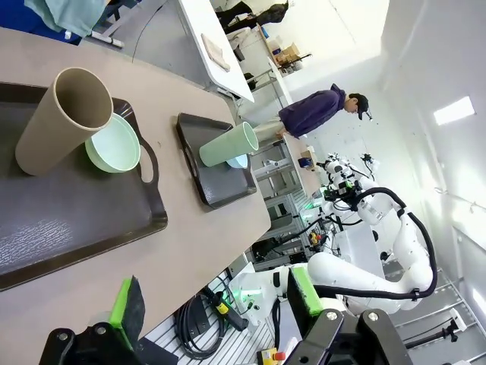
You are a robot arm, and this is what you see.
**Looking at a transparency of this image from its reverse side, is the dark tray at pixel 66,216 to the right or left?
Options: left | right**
right

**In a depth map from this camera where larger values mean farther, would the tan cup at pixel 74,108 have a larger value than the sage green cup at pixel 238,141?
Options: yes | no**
no

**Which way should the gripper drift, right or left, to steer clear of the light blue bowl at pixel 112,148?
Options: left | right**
right

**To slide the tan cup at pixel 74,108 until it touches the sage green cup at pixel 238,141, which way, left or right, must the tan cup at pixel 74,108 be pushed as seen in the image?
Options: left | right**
right

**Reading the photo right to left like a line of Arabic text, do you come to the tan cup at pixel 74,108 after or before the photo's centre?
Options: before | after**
after

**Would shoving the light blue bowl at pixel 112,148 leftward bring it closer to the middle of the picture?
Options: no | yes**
no

